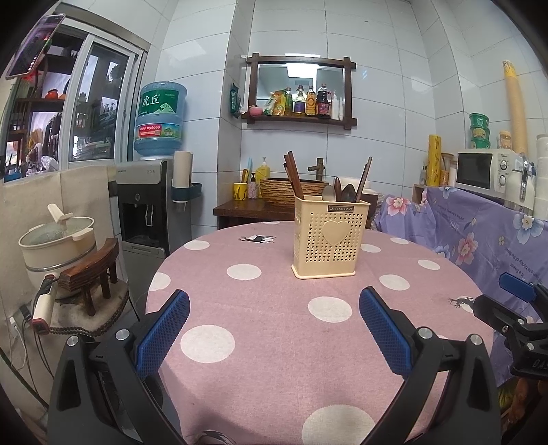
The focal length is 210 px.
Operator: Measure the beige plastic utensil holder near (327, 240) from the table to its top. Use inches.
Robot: 5.8 inches
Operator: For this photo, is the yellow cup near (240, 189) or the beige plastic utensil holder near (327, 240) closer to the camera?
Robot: The beige plastic utensil holder
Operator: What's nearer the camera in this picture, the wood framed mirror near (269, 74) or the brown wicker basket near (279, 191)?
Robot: The brown wicker basket
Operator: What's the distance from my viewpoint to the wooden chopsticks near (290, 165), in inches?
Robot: 14.6 inches
